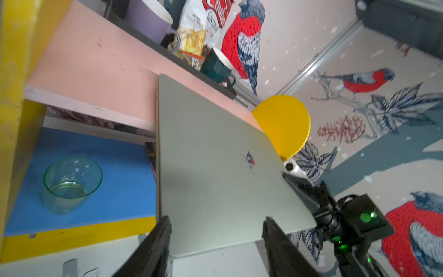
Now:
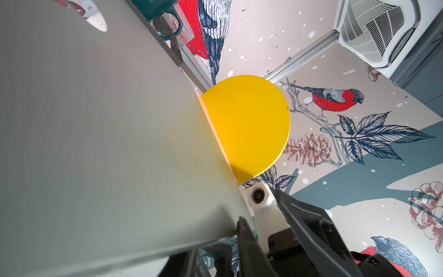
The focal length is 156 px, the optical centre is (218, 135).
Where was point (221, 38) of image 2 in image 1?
[256, 62]
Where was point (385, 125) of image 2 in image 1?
[418, 96]
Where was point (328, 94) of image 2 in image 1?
[358, 78]
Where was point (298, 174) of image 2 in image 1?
[337, 151]
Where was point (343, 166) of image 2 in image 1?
[379, 138]
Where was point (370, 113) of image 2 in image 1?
[402, 88]
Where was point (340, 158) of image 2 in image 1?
[375, 132]
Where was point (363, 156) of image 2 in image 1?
[398, 127]
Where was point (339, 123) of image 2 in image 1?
[371, 102]
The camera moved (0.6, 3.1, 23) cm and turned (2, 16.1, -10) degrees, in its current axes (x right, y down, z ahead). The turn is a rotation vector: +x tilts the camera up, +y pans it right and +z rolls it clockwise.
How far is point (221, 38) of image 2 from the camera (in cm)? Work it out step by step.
In image 1: (256, 62)
Lens distortion: small, but non-square pixels can throw off triangulation
Depth by eye ~ 50.5 cm
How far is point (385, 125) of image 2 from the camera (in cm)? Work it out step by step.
In image 1: (418, 96)
Lens distortion: small
Without the rotation = (418, 96) rotated by (-2, -16.1, 10) degrees = (333, 134)
Parallax in x = 333 - 385 = -52 px
Pixels from centre = 333 - 218 = 115 px
Depth = (focal length * move right - pixels from centre * move ahead) / parallax = (156 * 0.6 - 115 * 23) / (-52) = (93.6 - 2645) / (-52) = -2551.4 / (-52) = 49.1 cm
